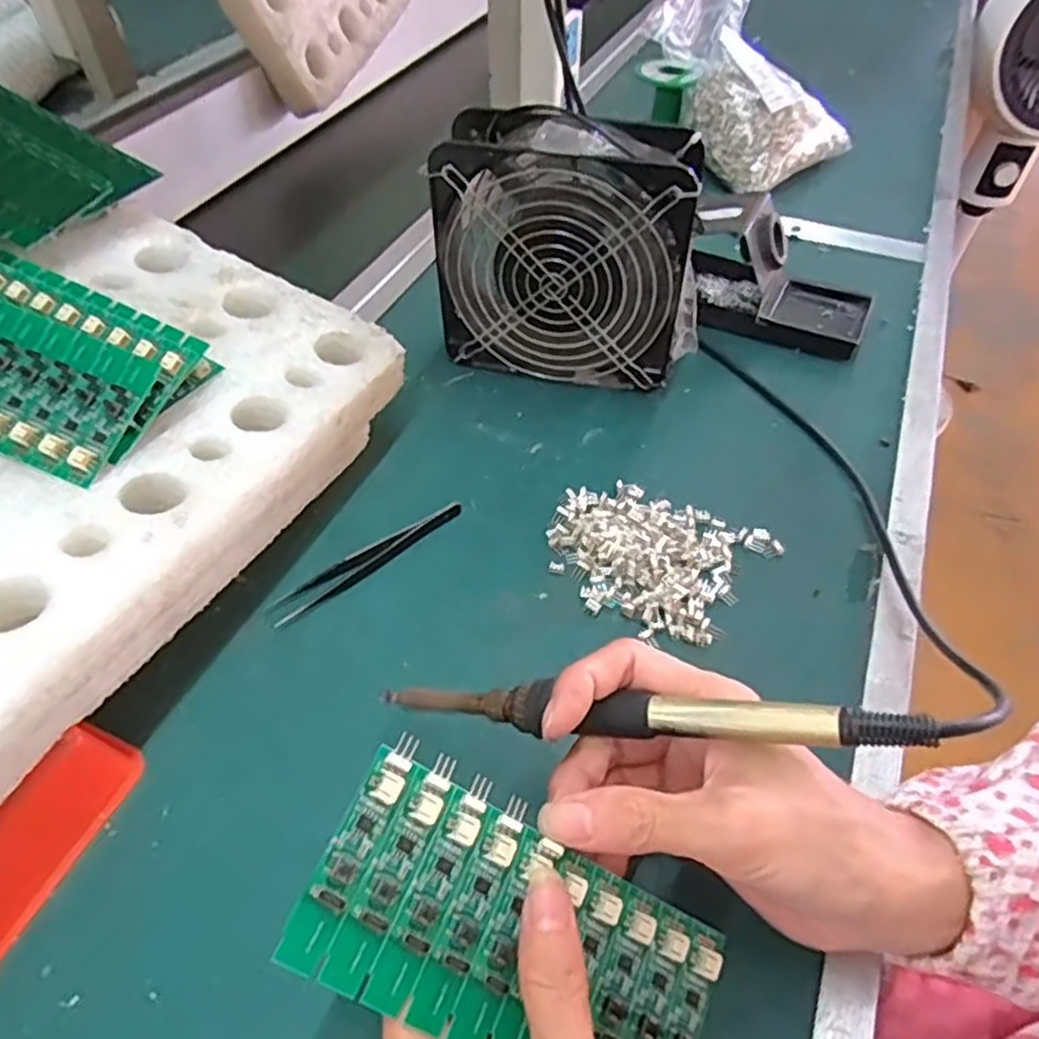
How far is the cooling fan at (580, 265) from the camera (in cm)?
45.4
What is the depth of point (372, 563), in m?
0.39
